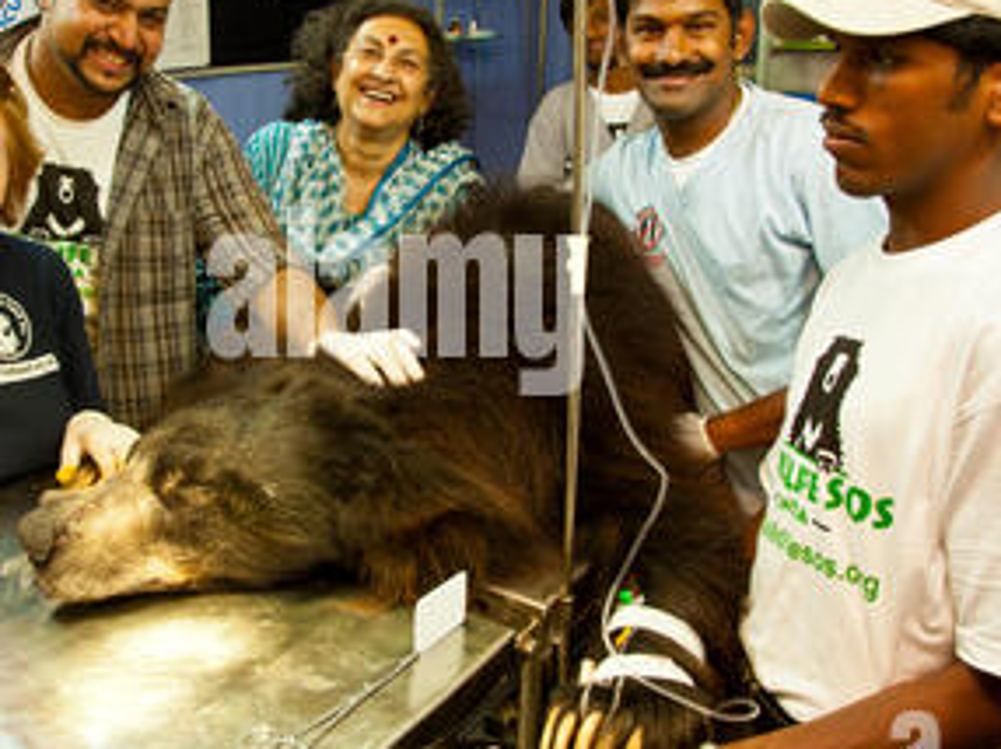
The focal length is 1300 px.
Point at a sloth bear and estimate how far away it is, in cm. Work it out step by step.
Pixel: (446, 481)
Endpoints: (47, 495), (733, 509)
Size in the image = √((733 − 47)² + (509 − 495)²) = 686 px
Physical size ≈ 76.2 cm
Distance from the camera = focal length × physical size / size in the image = 1300 × 76.2 / 686 = 144.4 cm
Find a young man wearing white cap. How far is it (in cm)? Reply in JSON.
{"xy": [932, 397], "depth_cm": 112.6}
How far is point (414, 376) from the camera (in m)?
1.527
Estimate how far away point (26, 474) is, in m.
1.694
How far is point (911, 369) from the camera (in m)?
1.144
